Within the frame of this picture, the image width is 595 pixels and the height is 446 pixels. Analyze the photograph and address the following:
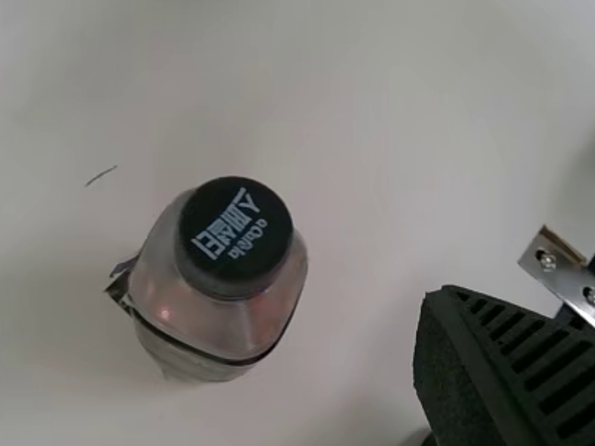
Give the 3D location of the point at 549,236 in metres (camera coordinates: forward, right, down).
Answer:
(0.422, 0.173, 0.010)

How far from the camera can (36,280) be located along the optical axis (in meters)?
0.33

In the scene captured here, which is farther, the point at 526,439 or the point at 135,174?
the point at 135,174

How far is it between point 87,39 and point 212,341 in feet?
0.90

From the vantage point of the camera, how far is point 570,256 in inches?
16.54

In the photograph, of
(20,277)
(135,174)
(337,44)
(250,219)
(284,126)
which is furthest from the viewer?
(337,44)

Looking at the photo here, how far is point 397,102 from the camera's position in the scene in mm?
434

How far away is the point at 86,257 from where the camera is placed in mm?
341

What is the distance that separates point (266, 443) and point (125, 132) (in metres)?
0.21

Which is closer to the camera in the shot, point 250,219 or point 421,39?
point 250,219

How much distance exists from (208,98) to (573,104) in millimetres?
279

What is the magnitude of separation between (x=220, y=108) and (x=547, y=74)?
0.850 feet

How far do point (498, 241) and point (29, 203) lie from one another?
0.31 meters

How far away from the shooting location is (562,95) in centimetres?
47.1

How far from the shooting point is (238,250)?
186 mm

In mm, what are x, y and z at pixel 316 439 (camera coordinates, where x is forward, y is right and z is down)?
(333, 11, 125)

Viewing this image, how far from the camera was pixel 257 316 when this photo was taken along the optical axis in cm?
20.4

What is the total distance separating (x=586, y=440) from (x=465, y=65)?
0.42 meters

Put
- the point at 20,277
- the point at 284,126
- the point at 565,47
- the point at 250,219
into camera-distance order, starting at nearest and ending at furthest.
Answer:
the point at 250,219 → the point at 20,277 → the point at 284,126 → the point at 565,47

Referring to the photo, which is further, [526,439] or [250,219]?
[250,219]

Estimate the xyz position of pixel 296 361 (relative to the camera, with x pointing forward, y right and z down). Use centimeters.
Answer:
(34.7, -0.1, 8.3)

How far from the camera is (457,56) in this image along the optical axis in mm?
462

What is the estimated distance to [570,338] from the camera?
0.09 meters
